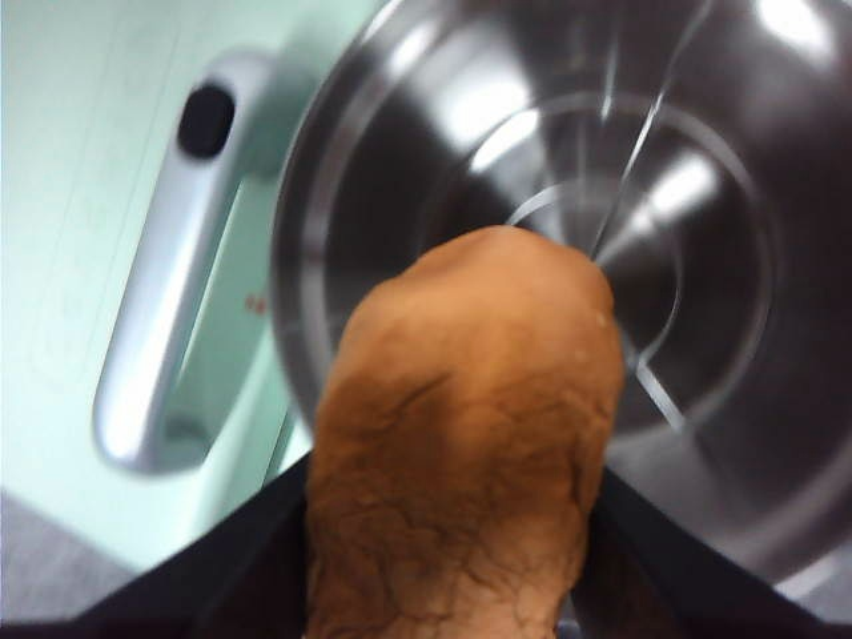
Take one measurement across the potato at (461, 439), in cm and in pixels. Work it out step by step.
True size ≈ 4.3 cm
Endpoints: (315, 419), (603, 460)
Size in the image = √((603 - 315)² + (460 - 419)²) = 291 px
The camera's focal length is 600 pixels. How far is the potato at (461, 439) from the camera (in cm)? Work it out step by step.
Distance = focal length · true size / size in the image = 600 · 4.3 / 291 = 8.9 cm
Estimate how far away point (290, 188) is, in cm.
14.7
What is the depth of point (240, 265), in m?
0.204
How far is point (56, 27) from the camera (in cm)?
22.4
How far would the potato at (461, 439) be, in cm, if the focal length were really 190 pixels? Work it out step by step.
Distance = focal length · true size / size in the image = 190 · 4.3 / 291 = 2.8 cm
